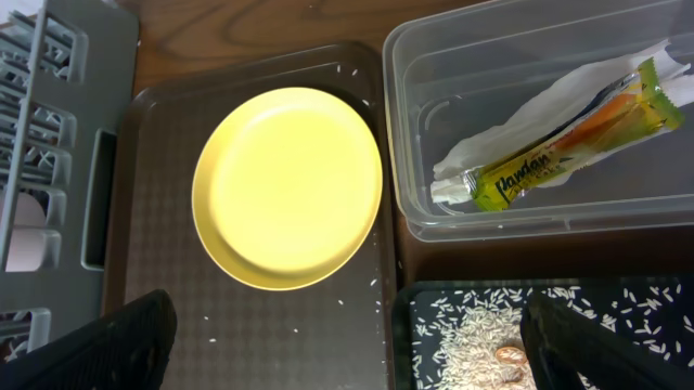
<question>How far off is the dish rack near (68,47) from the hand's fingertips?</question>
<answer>17.2 in</answer>
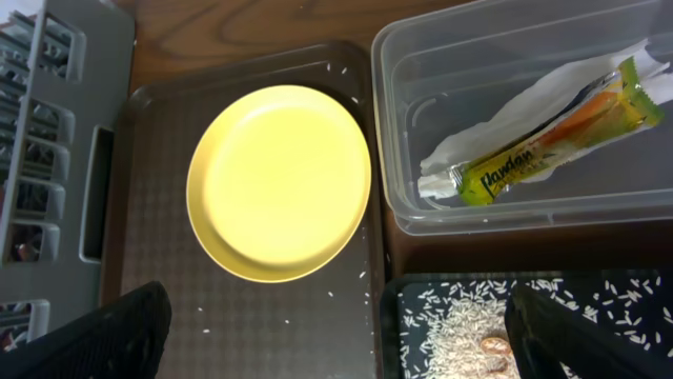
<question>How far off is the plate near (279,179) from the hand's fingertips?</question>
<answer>9.8 in</answer>
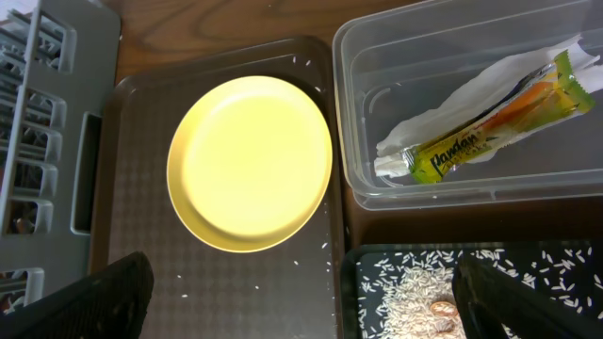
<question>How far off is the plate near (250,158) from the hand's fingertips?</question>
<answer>9.8 in</answer>
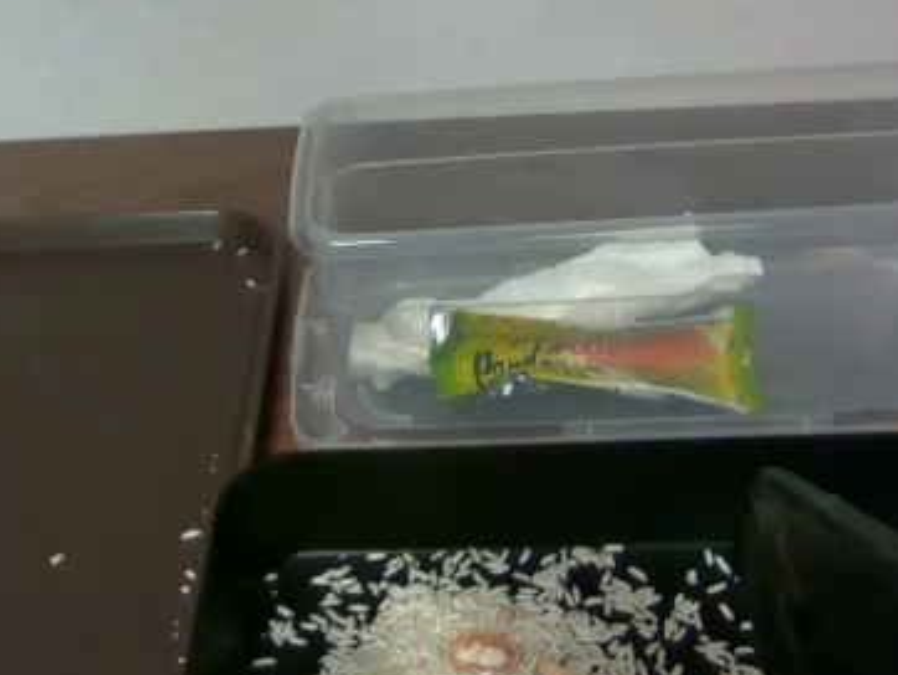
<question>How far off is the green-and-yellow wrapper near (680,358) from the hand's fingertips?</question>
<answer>10.9 in</answer>
